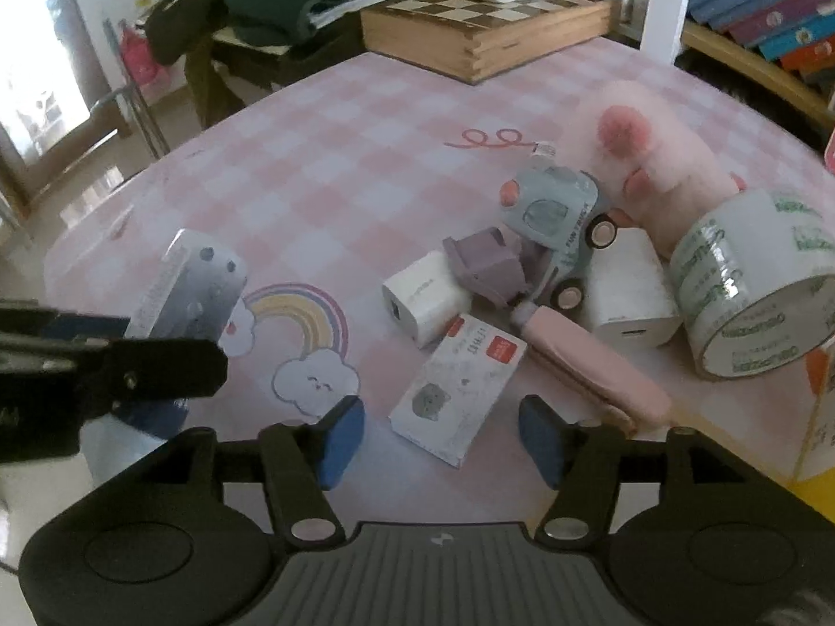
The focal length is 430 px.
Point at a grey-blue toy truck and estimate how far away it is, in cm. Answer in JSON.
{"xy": [555, 230], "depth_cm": 15.8}
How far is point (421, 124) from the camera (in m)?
0.290
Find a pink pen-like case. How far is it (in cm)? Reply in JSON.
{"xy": [592, 365], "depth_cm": 15.7}
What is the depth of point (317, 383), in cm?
17.7
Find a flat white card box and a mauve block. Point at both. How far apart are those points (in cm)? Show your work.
Flat white card box: pixel (458, 384), depth ≈ 16.2 cm
Mauve block: pixel (491, 268), depth ≈ 17.0 cm
Difference across the image ≈ 4.6 cm
Depth difference = 17.0 - 16.2 = 0.8 cm
Distance = sqrt(difference across the image^2 + depth difference^2) = sqrt(4.6^2 + 0.8^2) = 4.7 cm
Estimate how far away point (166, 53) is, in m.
0.464
